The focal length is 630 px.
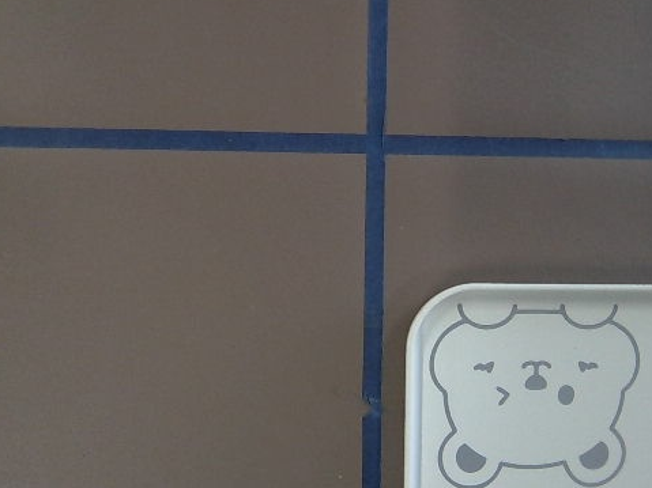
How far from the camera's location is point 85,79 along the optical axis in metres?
0.31

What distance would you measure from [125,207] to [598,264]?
247 mm

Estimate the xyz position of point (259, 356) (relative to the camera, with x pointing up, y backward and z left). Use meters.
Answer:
(-0.058, -0.321, 0.034)

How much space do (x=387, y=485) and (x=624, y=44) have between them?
26.3 centimetres

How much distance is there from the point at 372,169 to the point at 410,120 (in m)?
0.03

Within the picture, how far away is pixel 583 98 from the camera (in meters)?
0.34

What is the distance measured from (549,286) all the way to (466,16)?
0.473 ft

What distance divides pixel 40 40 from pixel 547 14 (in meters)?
0.26

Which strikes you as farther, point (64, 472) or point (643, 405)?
point (643, 405)

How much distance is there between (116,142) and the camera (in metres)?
0.31

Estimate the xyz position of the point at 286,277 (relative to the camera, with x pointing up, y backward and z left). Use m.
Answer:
(-0.017, -0.323, 0.020)

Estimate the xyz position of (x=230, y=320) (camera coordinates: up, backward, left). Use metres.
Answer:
(-0.039, -0.320, 0.049)

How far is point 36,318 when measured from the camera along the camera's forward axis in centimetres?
31.1

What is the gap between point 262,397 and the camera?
12.66 inches

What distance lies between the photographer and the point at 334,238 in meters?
0.33

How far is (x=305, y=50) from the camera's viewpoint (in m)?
0.32

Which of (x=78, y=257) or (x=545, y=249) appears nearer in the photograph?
(x=78, y=257)

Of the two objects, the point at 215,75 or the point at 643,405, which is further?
the point at 643,405

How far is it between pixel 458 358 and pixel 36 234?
0.731 feet

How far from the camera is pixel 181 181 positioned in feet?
1.04

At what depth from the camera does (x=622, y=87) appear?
339 mm
